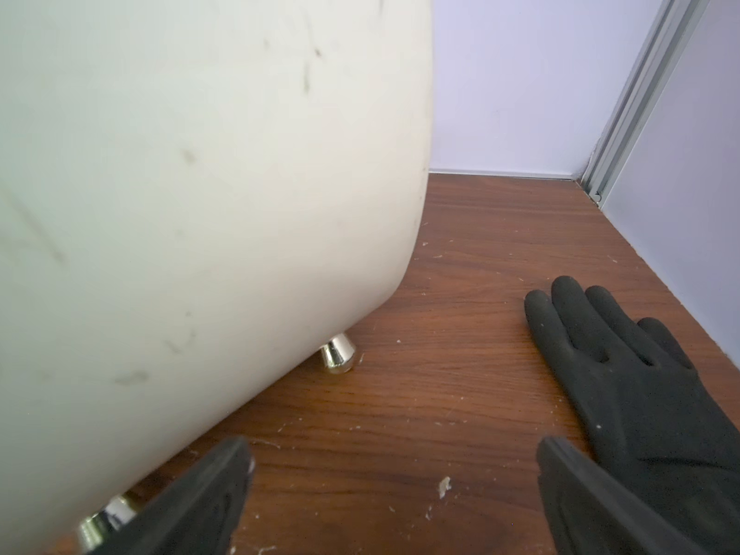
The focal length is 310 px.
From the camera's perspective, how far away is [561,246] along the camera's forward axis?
1.073 feet

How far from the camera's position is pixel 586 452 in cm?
17.8

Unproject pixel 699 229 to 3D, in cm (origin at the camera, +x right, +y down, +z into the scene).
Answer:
(34.6, -4.7, 31.5)

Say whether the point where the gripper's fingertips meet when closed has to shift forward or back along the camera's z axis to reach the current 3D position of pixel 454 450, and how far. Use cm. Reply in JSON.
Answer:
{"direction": "forward", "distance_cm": 8.5}

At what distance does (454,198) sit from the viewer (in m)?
0.396

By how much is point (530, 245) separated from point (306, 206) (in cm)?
30.6

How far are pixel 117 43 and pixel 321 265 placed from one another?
0.065 m

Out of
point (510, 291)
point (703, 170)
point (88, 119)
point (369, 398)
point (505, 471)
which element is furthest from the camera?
point (703, 170)

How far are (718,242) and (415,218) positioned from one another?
363 millimetres

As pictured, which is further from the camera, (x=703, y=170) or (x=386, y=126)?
(x=703, y=170)

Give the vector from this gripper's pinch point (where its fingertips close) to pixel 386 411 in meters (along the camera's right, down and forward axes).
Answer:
(0.008, 0.028, 0.102)

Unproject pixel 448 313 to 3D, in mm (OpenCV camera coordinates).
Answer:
(67, 28, 257)

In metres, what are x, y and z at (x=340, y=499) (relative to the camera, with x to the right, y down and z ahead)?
(-0.015, 0.109, 0.163)

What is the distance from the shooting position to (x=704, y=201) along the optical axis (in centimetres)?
31.1

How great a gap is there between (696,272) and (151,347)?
460mm

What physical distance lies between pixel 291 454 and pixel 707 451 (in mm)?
226

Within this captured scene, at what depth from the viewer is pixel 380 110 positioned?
3.63 inches

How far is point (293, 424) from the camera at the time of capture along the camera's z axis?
0.192 m

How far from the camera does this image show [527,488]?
0.540 feet

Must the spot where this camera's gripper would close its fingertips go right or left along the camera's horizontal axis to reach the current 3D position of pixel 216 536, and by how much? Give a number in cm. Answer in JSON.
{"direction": "left", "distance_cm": 4.3}

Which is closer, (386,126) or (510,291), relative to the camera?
(386,126)

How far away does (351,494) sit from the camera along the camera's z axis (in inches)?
6.50

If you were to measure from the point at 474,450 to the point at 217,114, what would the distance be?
0.193 meters

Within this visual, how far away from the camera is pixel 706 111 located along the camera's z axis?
1.026 ft

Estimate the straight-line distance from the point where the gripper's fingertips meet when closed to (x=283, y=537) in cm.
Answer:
10.0

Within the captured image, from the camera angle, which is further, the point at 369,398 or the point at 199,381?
the point at 369,398

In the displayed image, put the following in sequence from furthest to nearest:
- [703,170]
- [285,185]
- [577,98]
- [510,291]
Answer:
[577,98], [703,170], [510,291], [285,185]
